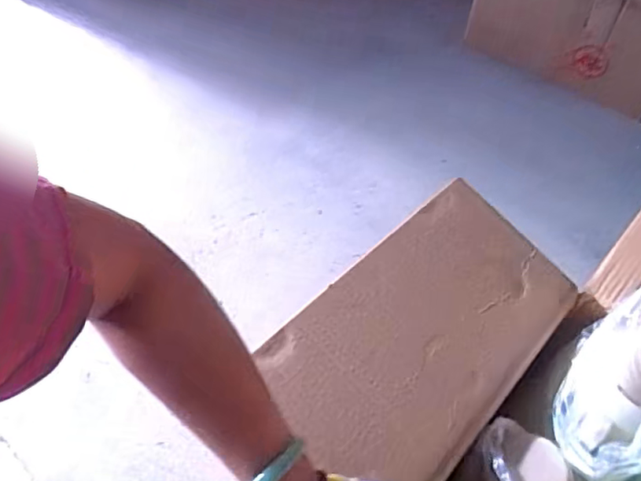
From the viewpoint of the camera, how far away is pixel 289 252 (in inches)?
42.36

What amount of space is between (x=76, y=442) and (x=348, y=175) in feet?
2.373

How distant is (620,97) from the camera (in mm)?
1372

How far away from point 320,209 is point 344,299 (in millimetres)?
581

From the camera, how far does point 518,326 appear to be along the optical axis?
59.8 centimetres

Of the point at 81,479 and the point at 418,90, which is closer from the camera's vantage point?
the point at 81,479

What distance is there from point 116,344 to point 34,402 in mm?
580

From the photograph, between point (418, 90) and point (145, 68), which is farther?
point (145, 68)

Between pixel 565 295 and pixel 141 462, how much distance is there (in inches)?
24.80

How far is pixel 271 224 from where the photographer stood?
1.116 metres

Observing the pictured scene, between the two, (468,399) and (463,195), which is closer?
(468,399)

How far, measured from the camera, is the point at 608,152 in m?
1.162

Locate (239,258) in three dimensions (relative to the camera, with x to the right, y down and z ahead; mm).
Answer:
(-154, 35, 1061)

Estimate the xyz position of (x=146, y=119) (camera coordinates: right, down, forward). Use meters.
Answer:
(-0.539, -0.377, 1.746)

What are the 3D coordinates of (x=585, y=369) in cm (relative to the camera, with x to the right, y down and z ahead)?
(28.6, 13.9, 57.8)

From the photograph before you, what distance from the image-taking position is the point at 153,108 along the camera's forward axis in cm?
173.5

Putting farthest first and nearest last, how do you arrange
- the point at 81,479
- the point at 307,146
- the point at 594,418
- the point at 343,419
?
1. the point at 307,146
2. the point at 81,479
3. the point at 594,418
4. the point at 343,419

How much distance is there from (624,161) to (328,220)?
0.644 meters

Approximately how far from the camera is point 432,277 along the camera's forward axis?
1.978 ft

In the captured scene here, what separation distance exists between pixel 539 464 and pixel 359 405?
18.8 centimetres

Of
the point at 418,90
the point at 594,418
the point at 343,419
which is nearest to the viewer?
the point at 343,419

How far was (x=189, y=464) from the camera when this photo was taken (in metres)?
0.810

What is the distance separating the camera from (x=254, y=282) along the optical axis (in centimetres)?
104.0
